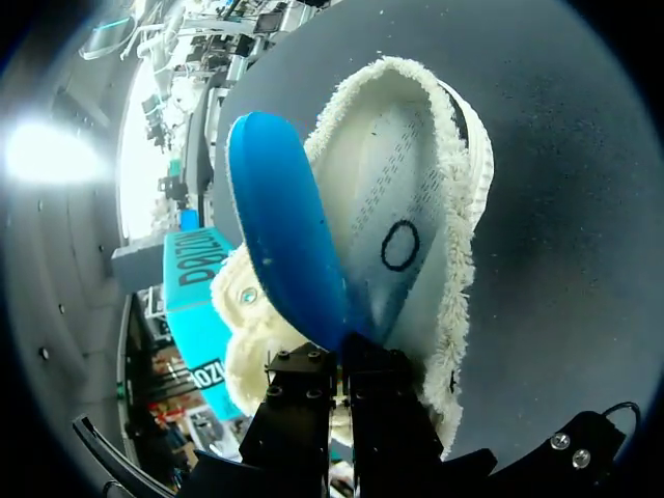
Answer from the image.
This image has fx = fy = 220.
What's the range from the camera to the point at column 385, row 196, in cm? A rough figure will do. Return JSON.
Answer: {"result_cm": 11}
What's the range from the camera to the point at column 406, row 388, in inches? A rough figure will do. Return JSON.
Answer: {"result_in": 3}
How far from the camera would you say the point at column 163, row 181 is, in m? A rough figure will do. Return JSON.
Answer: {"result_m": 3.55}
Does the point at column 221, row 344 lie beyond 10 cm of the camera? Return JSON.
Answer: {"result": true}
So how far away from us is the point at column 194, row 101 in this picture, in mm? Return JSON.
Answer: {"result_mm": 2836}
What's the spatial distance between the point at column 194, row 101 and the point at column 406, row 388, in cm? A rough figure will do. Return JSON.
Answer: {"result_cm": 507}
